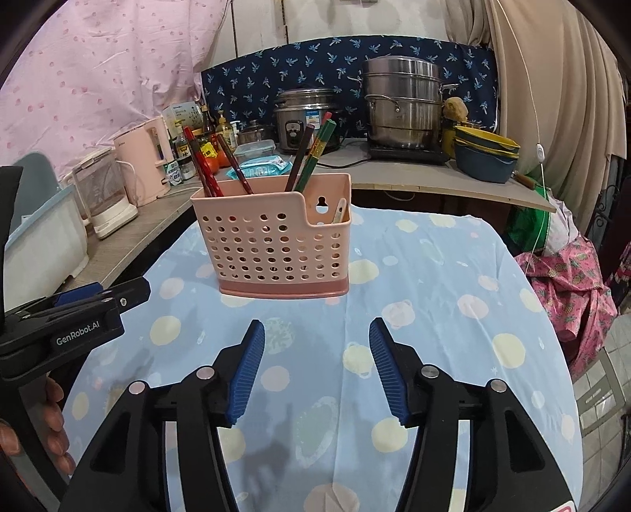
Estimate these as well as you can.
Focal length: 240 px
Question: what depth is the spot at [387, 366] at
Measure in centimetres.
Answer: 8.5

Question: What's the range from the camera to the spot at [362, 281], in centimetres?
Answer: 33.5

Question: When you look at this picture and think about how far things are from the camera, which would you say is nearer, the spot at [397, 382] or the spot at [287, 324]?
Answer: spot at [397, 382]

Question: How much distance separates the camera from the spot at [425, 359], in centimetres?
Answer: 23.0

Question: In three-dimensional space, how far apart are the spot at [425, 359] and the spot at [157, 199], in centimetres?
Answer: 75.8

